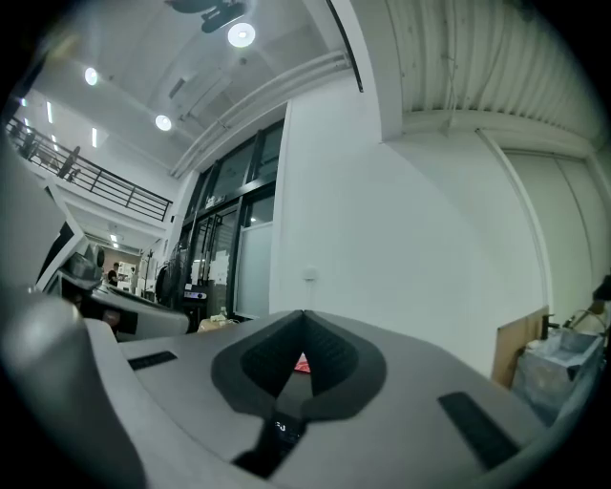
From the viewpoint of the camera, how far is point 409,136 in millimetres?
963

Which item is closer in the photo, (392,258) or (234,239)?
(392,258)

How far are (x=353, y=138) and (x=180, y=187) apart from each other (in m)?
5.405

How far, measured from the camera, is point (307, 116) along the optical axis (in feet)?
5.554

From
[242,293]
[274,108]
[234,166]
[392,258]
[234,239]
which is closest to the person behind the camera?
[392,258]

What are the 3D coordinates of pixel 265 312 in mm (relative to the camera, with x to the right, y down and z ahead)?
(-455, 827, 1523)

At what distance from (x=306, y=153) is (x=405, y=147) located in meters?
0.987

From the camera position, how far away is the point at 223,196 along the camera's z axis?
2479 millimetres

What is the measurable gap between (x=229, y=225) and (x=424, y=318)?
2.679m

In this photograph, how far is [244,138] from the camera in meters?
3.001

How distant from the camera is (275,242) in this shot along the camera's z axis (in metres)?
1.290

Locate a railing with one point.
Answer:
(95, 186)

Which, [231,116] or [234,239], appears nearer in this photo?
[234,239]

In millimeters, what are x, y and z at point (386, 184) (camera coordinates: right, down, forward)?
(614, -428, 969)

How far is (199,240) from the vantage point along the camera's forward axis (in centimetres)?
270.2

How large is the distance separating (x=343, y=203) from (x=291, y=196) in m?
0.533

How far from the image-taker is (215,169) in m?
3.426

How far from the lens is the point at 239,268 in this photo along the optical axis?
1.922 m
